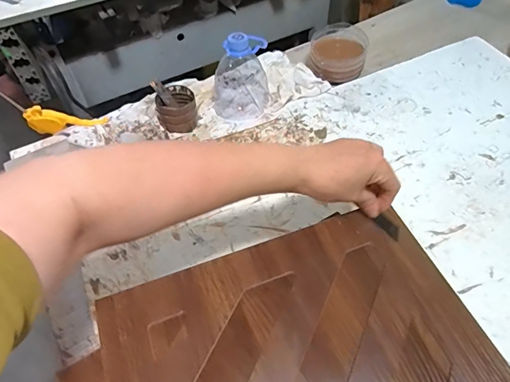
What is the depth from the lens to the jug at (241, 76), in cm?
66.3
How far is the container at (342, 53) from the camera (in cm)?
73.8
